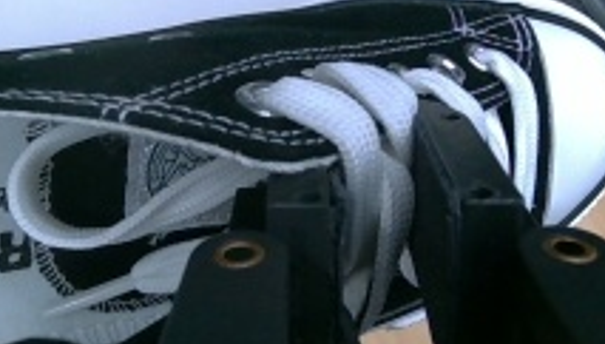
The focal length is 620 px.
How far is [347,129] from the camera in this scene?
3.83 inches

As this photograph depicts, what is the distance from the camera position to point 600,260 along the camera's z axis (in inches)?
2.82

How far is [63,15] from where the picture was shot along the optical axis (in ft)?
1.084

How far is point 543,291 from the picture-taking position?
2.64 inches

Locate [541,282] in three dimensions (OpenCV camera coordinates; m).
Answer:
(0.026, 0.012, 0.068)

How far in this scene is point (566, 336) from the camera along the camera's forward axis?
0.061 meters

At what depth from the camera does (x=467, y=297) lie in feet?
0.270

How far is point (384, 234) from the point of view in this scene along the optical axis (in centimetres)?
10.0

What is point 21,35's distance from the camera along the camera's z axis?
1.065ft

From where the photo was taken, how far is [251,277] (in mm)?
70
